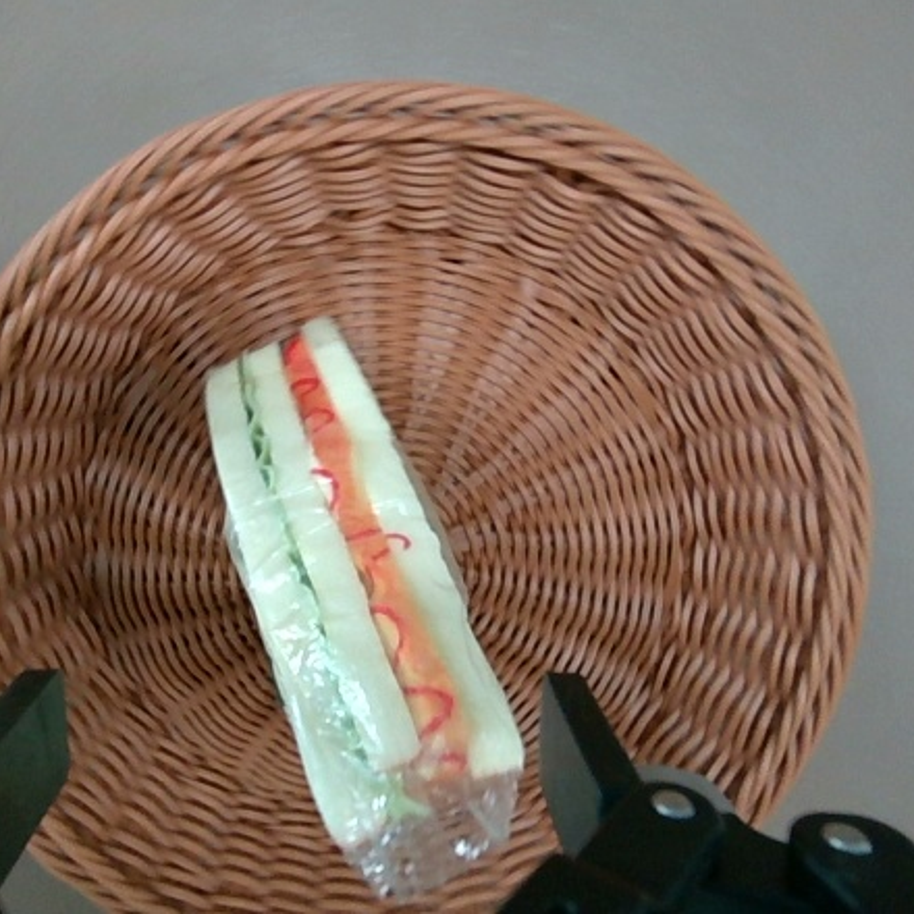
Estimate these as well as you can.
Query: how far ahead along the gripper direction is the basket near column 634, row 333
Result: Estimated 0.121 meters.
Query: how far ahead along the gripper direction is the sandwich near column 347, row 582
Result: Estimated 0.040 meters.
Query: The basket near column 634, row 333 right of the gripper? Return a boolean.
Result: True
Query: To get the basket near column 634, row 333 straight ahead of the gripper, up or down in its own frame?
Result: Move the gripper up.
